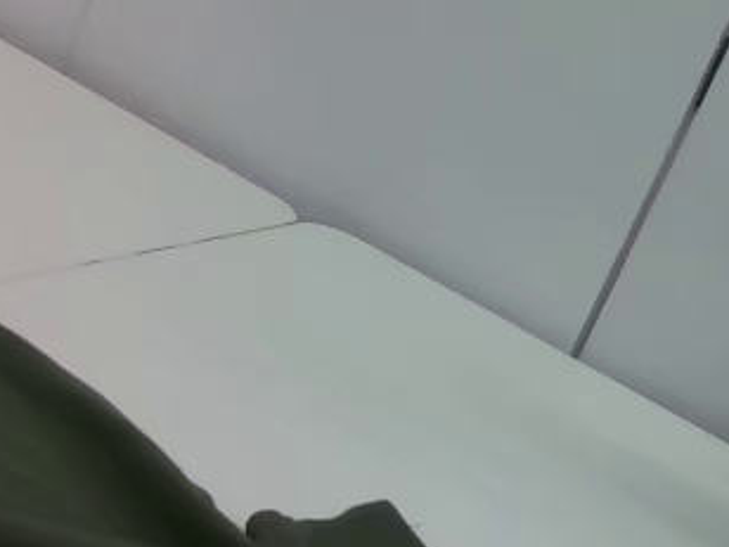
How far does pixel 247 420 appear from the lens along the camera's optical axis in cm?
59.0

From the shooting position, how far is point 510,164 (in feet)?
2.726

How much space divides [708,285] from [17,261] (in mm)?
371

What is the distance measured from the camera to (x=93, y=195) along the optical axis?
2.487 feet

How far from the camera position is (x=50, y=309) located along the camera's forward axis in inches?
24.29

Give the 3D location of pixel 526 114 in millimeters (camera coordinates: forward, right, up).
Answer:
(823, 93, 91)

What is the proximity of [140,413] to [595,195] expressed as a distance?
1.128 feet

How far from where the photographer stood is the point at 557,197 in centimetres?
82.2

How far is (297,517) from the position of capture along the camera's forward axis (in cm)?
53.2

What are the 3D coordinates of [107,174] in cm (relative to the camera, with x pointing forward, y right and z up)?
(79.7, -13.7, 5.4)

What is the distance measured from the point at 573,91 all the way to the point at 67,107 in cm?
29.8

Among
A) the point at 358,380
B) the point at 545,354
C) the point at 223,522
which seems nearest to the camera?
the point at 223,522

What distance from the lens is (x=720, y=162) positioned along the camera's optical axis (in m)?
0.781

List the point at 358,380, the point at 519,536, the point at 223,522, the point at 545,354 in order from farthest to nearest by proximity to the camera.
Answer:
the point at 545,354 > the point at 358,380 > the point at 519,536 > the point at 223,522

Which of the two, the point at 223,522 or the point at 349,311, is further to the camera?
the point at 349,311

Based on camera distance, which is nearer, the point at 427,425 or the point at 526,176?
the point at 427,425

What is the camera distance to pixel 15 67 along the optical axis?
90.9 cm

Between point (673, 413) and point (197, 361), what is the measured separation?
306mm

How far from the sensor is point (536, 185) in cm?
82.6

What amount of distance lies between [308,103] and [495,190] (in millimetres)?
129

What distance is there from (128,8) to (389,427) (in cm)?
40.0

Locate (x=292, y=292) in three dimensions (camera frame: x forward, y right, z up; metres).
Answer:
(0.742, -0.037, -0.010)
